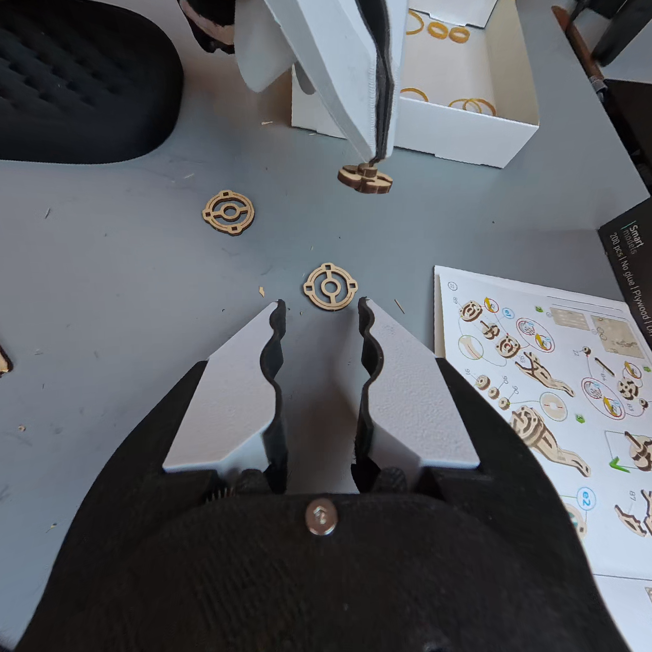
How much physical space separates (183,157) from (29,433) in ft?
0.568

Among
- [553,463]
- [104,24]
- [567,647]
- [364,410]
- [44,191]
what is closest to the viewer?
[567,647]

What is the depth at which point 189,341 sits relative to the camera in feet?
0.473

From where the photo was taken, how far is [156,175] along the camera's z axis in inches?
6.79

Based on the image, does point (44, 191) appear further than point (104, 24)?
No

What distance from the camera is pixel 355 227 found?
0.181m

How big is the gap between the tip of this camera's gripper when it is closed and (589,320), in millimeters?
174

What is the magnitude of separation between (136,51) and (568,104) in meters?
0.357

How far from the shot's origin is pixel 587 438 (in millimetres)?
139

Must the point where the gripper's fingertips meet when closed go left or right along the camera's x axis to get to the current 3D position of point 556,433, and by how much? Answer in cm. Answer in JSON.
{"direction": "right", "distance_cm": 11.8}

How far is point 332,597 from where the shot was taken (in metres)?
0.041

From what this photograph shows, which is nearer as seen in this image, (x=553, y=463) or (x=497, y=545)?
(x=497, y=545)

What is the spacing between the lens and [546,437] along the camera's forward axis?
136 millimetres

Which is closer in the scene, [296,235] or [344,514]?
[344,514]

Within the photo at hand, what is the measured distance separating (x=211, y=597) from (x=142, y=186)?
20.4 cm

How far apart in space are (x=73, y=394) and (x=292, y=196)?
0.162m

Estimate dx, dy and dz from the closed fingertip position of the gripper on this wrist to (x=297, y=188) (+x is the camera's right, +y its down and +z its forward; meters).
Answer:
(-0.018, -0.079, 0.031)

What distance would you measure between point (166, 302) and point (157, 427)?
9.8cm

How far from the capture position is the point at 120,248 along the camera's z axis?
0.507ft

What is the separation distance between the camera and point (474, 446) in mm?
66

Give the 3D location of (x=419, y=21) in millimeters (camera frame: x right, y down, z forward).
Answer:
(89, -289, 260)

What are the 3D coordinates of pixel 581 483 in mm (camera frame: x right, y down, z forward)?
(122, 75, 130)

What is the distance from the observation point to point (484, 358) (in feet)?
0.497

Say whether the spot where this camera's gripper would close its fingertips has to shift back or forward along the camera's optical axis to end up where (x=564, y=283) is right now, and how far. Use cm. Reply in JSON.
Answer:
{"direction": "forward", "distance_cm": 3.5}

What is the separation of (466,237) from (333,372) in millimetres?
133

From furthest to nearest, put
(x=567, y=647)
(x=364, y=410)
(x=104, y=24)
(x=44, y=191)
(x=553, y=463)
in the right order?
(x=104, y=24) → (x=44, y=191) → (x=553, y=463) → (x=364, y=410) → (x=567, y=647)

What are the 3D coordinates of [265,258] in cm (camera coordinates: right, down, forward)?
(-3.6, -4.1, 16.5)
